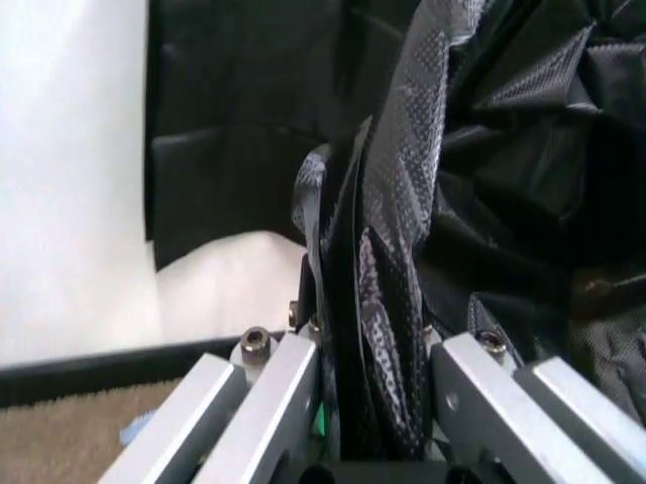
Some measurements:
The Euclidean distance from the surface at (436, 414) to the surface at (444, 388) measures 0.9 centimeters.
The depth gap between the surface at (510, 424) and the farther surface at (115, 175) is 28.0 centimeters.
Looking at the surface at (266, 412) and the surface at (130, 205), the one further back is the surface at (130, 205).
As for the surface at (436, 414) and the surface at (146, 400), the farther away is the surface at (146, 400).
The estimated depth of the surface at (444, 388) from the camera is 8.6 centimeters.
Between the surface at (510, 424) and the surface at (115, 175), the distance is 38.6 centimeters.
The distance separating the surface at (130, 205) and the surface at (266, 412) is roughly 36.2 centimeters.
